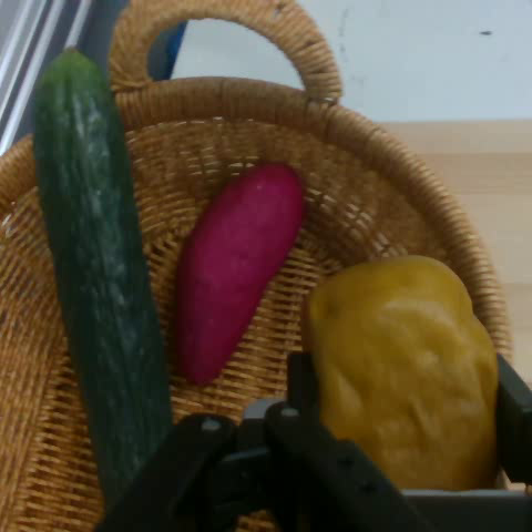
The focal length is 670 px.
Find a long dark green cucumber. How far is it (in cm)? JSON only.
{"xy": [102, 288], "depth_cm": 27.6}
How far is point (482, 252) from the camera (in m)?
0.254
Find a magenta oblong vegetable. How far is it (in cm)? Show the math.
Position in the image: (235, 267)
Endpoints: (177, 355), (283, 166)
Span in the image = sqrt((283 - 177)^2 + (355 - 166)^2) = 217 px
Physical span ≈ 10.3 cm
Distance = focal length * physical span / span in the image = 670 * 10.3 / 217 = 31.8 cm
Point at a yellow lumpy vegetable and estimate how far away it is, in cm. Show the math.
Position in the image: (406, 371)
Endpoints: (320, 383), (496, 367)
Span in the image = sqrt((496 - 320)^2 + (383 - 367)^2) = 177 px
Physical span ≈ 4.1 cm
Distance = focal length * physical span / span in the image = 670 * 4.1 / 177 = 15.5 cm
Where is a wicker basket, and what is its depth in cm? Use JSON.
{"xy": [418, 210], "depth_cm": 28.4}
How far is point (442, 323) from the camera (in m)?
0.156
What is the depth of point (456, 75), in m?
0.380
